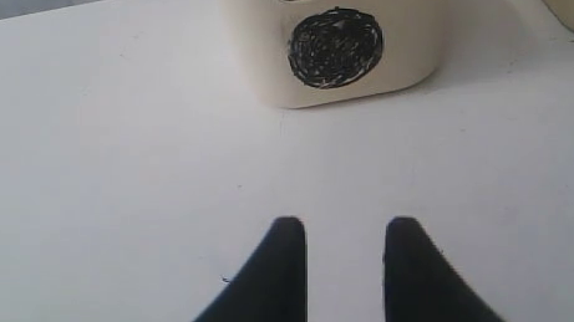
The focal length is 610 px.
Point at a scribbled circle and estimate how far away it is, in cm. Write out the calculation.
Position in the image: (336, 44)
Opposite edges: (290, 64), (382, 32)
Span in the image = √((382 - 290)² + (64 - 32)²) = 97 px
True span ≈ 6.9 cm
Distance = focal length × true span / span in the image = 610 × 6.9 / 97 = 43.4 cm
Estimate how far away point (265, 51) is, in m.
0.43
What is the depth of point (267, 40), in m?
0.42
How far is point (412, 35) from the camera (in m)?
0.44
